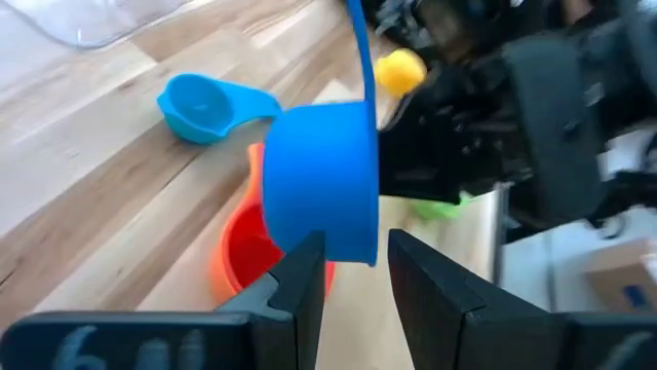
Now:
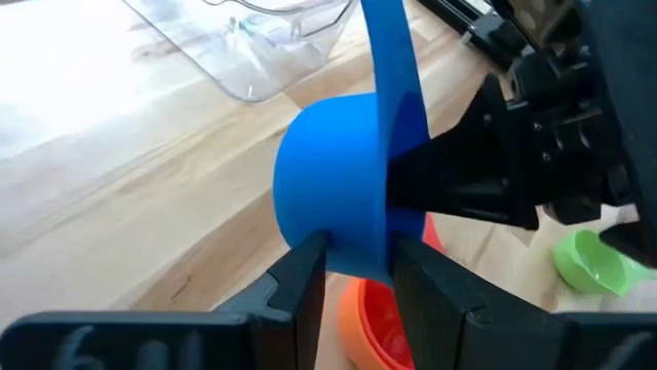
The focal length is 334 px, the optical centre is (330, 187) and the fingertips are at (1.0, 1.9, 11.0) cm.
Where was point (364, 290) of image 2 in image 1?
[229, 233]
